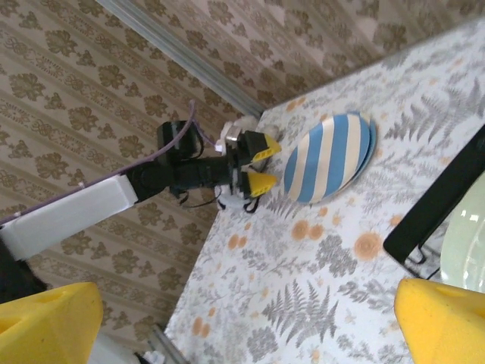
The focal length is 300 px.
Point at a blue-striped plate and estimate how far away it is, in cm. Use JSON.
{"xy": [330, 153], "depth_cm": 57.7}
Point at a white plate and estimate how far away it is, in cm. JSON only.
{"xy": [464, 243], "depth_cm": 18.9}
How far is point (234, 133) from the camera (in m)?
0.59
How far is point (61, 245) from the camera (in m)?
0.71
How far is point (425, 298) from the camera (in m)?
0.08
